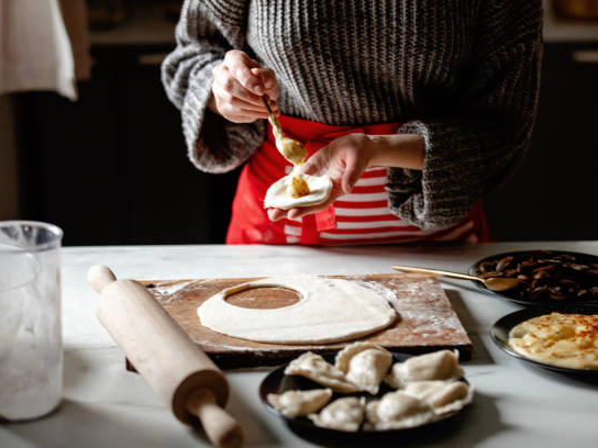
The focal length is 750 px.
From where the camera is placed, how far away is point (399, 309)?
1.06 m

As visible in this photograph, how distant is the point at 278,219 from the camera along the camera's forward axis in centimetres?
118

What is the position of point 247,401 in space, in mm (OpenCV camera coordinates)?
(-57, 198, 843)

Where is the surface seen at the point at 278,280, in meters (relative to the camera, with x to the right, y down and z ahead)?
(-0.03, 0.09, 1.16)

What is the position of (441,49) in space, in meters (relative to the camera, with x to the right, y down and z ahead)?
(0.25, -0.31, 1.32)

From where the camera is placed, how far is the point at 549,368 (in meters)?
0.84

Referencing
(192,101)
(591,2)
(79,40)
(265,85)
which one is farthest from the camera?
(591,2)

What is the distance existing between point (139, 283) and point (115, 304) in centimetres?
7

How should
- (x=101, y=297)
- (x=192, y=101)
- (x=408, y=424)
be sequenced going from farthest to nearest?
(x=192, y=101) → (x=101, y=297) → (x=408, y=424)

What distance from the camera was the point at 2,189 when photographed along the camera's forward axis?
2.76 meters

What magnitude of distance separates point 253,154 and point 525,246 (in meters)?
0.57

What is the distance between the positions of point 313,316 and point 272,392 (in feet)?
0.74

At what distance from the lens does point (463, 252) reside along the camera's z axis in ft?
4.51

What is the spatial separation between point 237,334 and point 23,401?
0.28 m

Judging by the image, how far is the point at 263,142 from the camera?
1.51m

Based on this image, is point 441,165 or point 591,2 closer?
point 441,165

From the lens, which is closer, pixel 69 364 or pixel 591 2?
pixel 69 364

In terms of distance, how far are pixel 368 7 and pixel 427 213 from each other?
1.23 ft

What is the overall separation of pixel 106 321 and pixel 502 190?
238cm

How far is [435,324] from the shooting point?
100 centimetres

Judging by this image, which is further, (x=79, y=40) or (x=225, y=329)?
(x=79, y=40)

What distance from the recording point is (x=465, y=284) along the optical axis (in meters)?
1.19

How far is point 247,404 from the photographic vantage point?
0.83 meters
